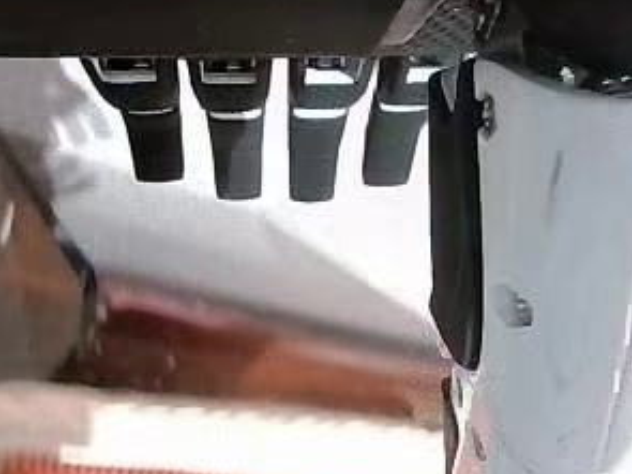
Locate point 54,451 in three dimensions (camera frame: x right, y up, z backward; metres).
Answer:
(-0.096, -0.079, -0.250)

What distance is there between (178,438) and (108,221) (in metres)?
0.398

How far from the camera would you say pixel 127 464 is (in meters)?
0.270

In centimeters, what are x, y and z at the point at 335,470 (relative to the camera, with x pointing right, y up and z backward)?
(0.8, -11.0, -32.5)

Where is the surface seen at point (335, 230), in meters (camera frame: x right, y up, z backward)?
(0.020, 0.007, -0.773)

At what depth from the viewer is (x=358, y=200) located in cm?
78.3

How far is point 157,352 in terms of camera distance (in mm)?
301

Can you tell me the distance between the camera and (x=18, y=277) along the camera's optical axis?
1.975 ft

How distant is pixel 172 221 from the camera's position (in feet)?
2.194

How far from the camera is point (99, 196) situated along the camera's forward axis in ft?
2.067

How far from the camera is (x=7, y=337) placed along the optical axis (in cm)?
60.0

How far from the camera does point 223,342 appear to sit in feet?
1.052

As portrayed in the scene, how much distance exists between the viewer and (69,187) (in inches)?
24.09
